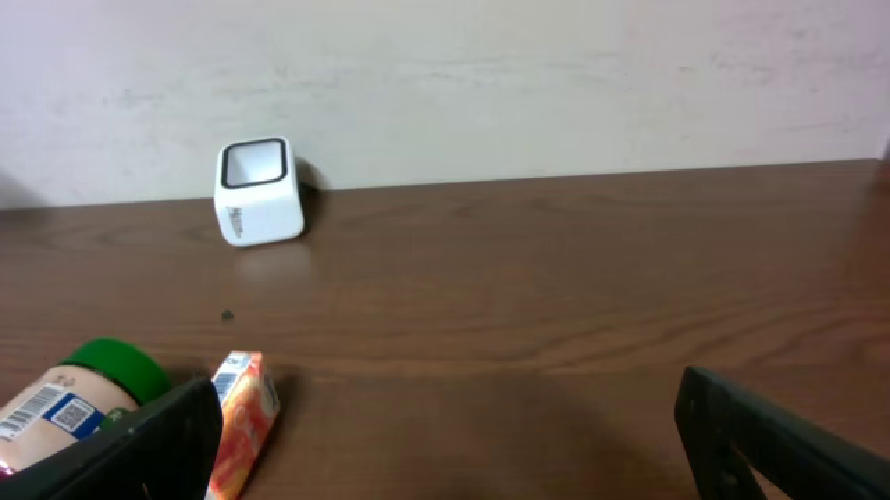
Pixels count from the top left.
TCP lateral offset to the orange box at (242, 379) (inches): left: 4.5
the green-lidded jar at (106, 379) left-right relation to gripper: left
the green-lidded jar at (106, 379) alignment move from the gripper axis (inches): left: 7.6, down: 4.1
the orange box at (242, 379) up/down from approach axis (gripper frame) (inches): down: 4.1
